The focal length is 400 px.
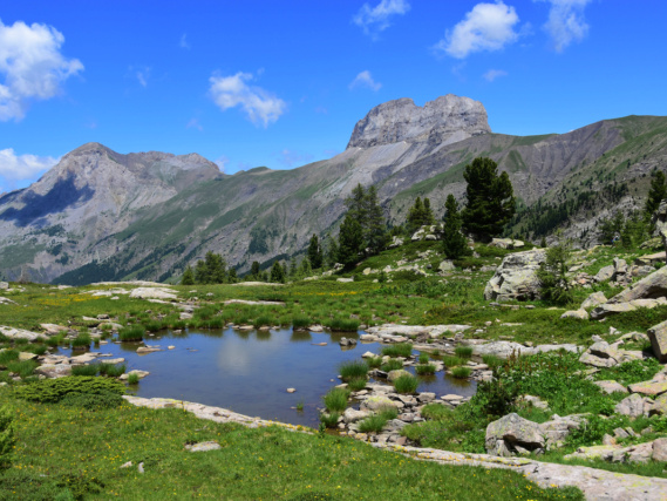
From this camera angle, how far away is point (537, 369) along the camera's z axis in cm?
2144

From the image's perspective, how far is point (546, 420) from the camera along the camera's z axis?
16.1m

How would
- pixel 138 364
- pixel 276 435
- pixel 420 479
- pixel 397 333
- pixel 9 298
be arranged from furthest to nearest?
pixel 9 298
pixel 397 333
pixel 138 364
pixel 276 435
pixel 420 479

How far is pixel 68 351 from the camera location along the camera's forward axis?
30874 mm

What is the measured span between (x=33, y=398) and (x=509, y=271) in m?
41.5

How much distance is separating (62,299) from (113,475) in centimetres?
5087

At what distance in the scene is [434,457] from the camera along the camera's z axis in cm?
1378

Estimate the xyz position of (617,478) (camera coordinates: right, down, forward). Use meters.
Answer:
(7.16, 5.76, 10.53)

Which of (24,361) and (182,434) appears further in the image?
(24,361)

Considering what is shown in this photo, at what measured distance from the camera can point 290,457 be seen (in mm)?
13525

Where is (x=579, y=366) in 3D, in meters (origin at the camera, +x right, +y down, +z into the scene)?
(12.31, 5.83, 20.80)

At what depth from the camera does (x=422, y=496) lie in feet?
35.5

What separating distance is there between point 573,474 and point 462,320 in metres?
27.5

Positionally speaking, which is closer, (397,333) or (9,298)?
(397,333)

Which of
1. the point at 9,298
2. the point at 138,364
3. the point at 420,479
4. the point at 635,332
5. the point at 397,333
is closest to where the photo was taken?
the point at 420,479

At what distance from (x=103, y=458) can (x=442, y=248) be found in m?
72.0

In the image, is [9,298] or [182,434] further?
[9,298]

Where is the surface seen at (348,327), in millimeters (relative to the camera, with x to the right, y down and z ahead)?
(1457, 7646, 39929)

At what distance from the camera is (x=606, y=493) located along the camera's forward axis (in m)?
9.95

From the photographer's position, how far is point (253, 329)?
41694 millimetres

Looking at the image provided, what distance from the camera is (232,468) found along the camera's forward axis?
12550mm

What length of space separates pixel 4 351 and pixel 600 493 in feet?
103

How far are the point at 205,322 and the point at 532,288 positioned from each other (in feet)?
109
